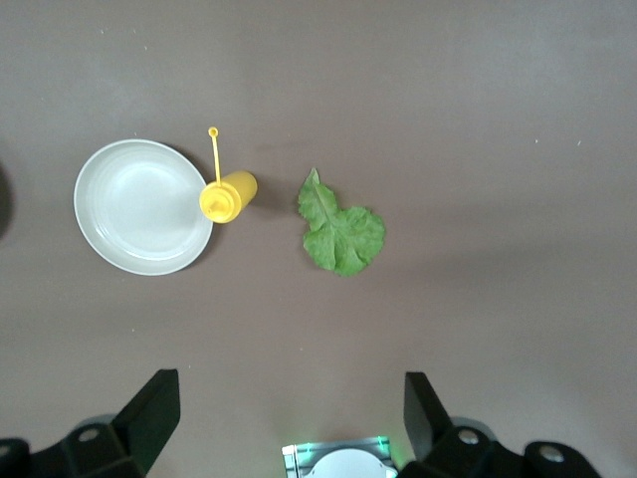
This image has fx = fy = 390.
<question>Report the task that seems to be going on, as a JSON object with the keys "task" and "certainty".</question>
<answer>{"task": "handling food-related items on a flat surface with a gripper", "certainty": "low"}</answer>
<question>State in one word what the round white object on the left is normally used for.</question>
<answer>Serving</answer>
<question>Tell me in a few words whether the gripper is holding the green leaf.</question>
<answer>No, it isn't.</answer>
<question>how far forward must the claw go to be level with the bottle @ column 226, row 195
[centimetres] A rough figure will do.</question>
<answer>26 cm</answer>
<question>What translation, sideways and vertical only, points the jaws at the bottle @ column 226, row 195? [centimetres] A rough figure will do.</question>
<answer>left by 9 cm, up by 8 cm</answer>
